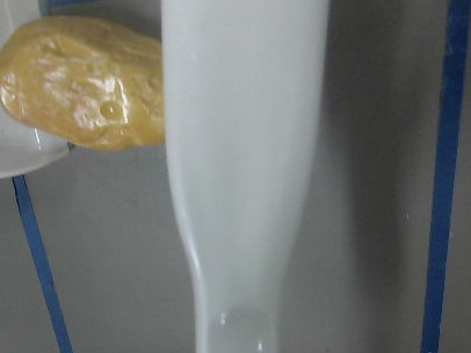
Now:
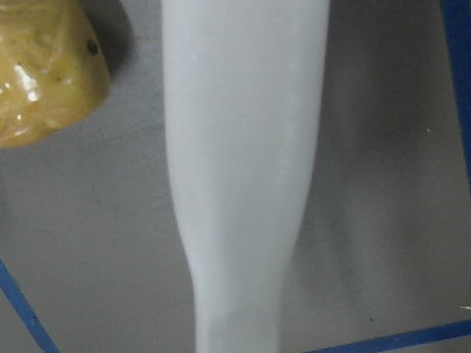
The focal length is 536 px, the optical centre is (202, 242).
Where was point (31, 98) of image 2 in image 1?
[132, 122]
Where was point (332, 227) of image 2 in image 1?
[318, 270]
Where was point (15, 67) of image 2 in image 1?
[128, 97]
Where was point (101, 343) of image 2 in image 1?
[103, 318]
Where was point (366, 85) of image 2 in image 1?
[372, 172]
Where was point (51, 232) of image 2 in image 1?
[92, 218]
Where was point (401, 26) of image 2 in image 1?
[409, 138]
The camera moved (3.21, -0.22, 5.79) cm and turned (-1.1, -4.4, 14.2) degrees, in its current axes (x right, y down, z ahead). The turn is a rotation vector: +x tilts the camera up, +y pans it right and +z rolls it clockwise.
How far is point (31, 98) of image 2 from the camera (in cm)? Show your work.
Same point in image 1: (132, 122)
Lens distortion: small
Corrected for the turn = (132, 122) rotated by (1.1, 4.4, -14.2) degrees = (145, 128)
Parallax in x = 145 − 31 = 114 px
Pixels from centre = 145 − 202 = -57 px
Depth = (focal length × move right − pixels from centre × move ahead) / parallax = (536 × 3.21 − (-57) × 5.79) / 114 = (1720.56 − (-330.03)) / 114 = 2050.59 / 114 = 18.0 cm
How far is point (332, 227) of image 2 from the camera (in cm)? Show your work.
Same point in image 1: (318, 270)
Lens distortion: small
Corrected for the turn = (318, 270) rotated by (1.1, 4.4, -14.2) degrees = (364, 225)
Parallax in x = 364 − 332 = 32 px
Pixels from centre = 364 − 202 = 162 px
Depth = (focal length × move right − pixels from centre × move ahead) / parallax = (536 × 3.21 − 162 × 5.79) / 32 = (1720.56 − 937.98) / 32 = 782.58 / 32 = 24.5 cm
